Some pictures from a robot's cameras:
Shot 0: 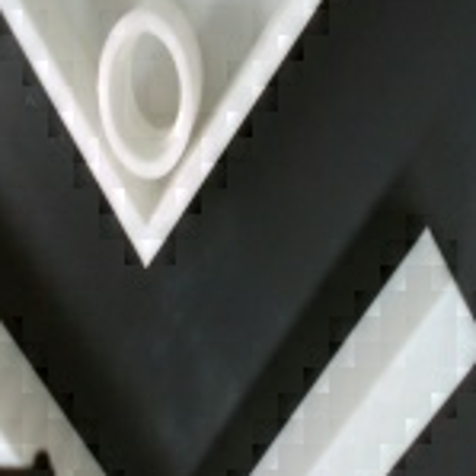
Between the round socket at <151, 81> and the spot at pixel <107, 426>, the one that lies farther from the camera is the spot at pixel <107, 426>.
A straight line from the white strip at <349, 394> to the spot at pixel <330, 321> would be 2.4 centimetres long.
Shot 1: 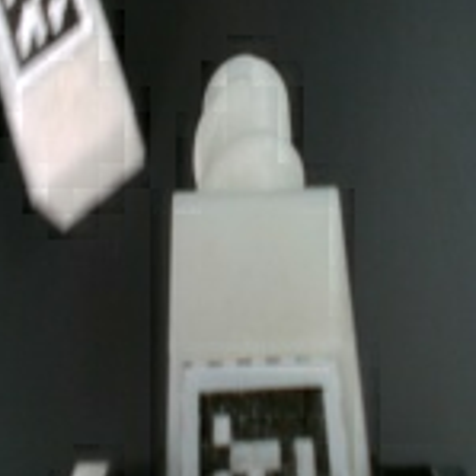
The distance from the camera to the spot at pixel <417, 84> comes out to 18.6 centimetres.
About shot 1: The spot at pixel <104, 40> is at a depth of 15.1 centimetres.
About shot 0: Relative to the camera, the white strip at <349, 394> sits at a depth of 19.7 centimetres.
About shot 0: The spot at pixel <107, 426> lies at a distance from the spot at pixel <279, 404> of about 7.9 centimetres.
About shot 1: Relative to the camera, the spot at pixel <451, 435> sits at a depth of 17.9 centimetres.
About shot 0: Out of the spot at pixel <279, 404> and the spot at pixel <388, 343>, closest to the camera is the spot at pixel <388, 343>.
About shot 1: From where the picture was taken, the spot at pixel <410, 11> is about 18.8 centimetres away.
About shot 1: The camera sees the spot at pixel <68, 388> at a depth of 17.0 centimetres.
